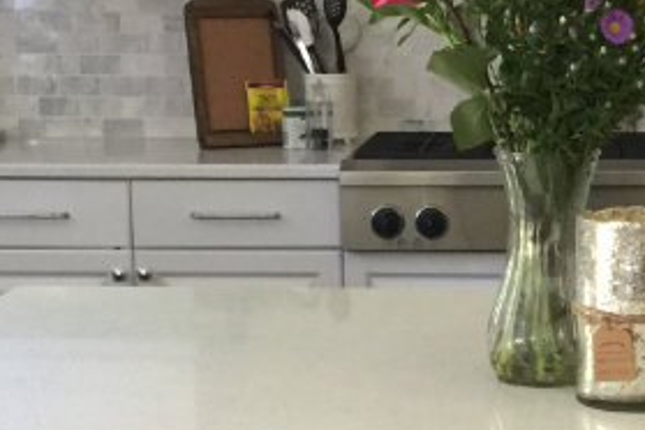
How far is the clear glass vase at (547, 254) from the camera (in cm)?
193.4
